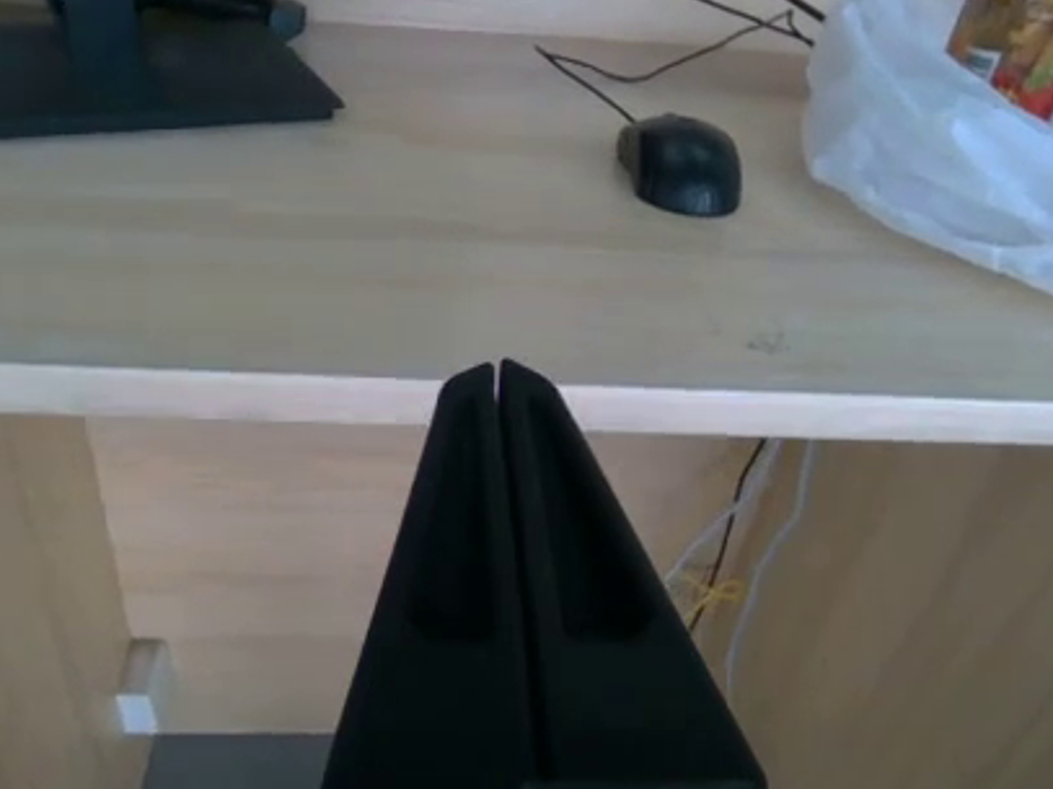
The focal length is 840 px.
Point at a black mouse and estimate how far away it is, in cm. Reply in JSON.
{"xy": [676, 151], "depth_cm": 40.8}
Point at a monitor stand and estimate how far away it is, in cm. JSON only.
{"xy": [112, 71], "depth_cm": 47.2}
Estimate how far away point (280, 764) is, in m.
1.148
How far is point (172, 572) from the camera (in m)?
0.978
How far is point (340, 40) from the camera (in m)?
0.609
